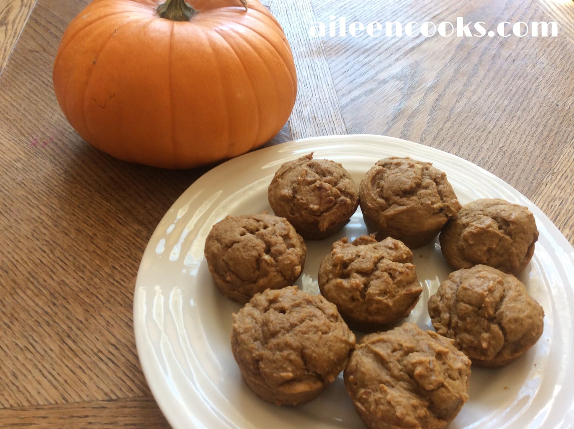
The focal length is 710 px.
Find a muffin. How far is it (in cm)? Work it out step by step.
Location: (290, 345)
Opposite edges: (231, 337), (349, 351)
Span in pixels = √((349 - 231)² + (351 - 337)²) = 119 px
Real span ≈ 6.0 cm
Distance from the camera = focal length · real span / span in pixels = 710 · 6.0 / 119 = 35.8 cm
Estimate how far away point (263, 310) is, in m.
0.367
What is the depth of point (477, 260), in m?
0.409
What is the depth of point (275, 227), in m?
0.405
